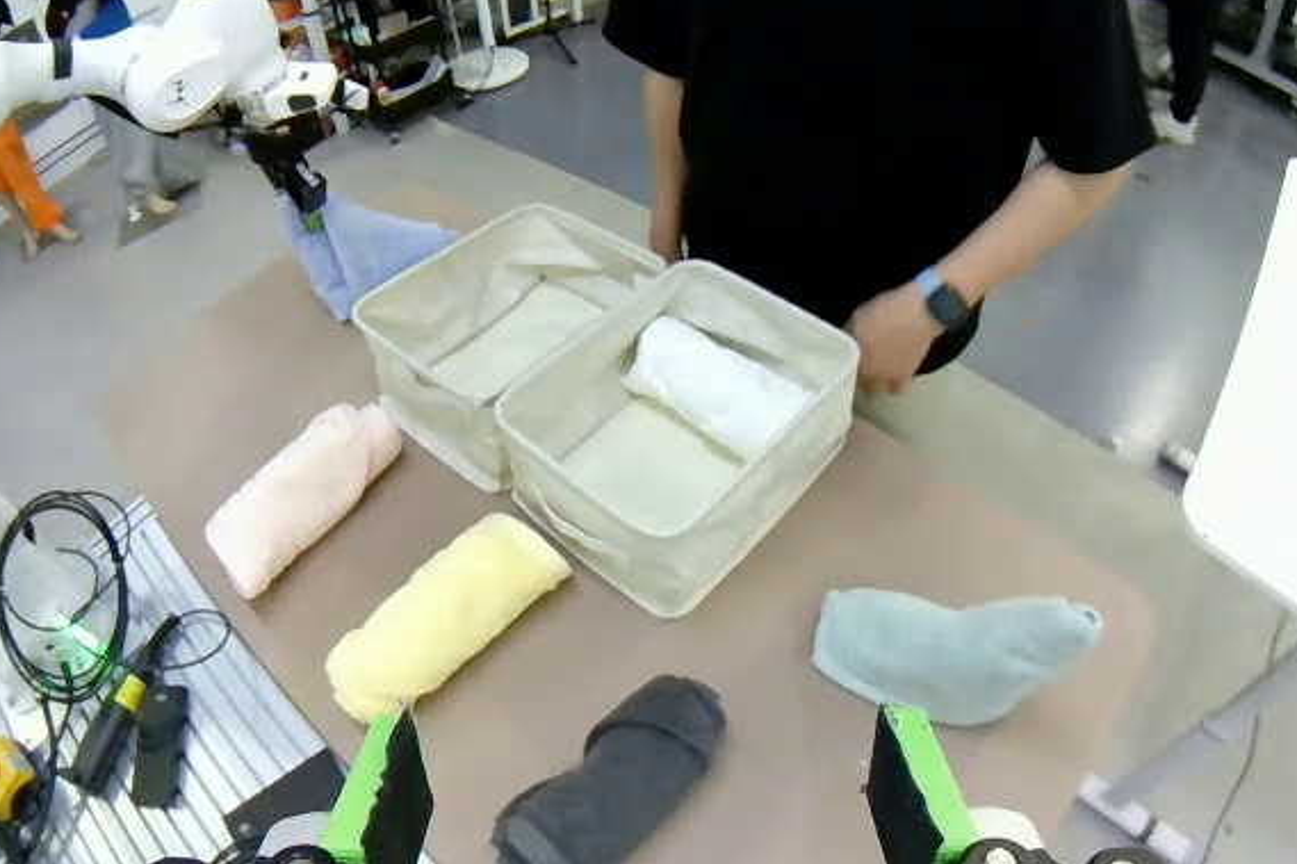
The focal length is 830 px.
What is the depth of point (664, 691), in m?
0.625
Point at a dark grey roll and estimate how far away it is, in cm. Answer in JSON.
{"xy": [568, 830], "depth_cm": 54.7}
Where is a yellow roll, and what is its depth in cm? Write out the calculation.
Position in the image: (466, 596)
Endpoints: (340, 704), (537, 534)
Size in the image = √((537 - 340)² + (704 - 534)²) = 260 px
Real size ≈ 22.4 cm
Distance = focal length · real size / size in the image = 830 · 22.4 / 260 = 71.5 cm
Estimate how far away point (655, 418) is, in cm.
86.1
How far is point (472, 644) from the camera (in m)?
0.682
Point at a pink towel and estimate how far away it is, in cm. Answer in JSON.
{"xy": [308, 486], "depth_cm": 75.8}
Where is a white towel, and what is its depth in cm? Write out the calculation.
Position in the image: (714, 386)
Endpoints: (695, 424), (733, 352)
Size in the image = √((733 - 695)² + (424 - 352)²) = 81 px
Real size ≈ 8.0 cm
Distance = focal length · real size / size in the image = 830 · 8.0 / 81 = 82.0 cm
